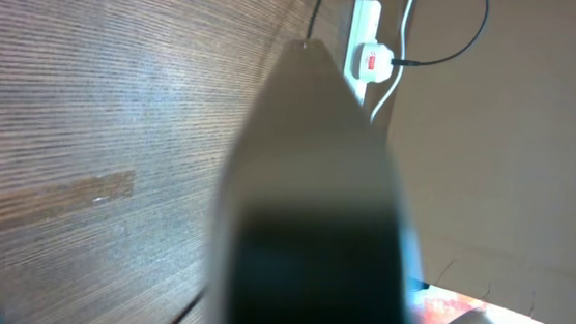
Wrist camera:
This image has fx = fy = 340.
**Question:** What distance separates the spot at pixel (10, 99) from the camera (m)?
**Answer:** Depth: 0.144 meters.

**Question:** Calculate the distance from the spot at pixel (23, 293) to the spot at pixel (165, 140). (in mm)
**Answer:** It's about 107 millimeters.

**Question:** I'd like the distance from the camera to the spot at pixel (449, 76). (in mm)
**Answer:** I'd say 771 millimeters.

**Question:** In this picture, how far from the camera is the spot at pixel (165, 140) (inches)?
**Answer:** About 8.7 inches.

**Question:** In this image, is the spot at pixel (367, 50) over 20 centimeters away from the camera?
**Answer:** yes

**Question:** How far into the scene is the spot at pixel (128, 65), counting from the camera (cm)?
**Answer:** Estimated at 18.6 centimeters.

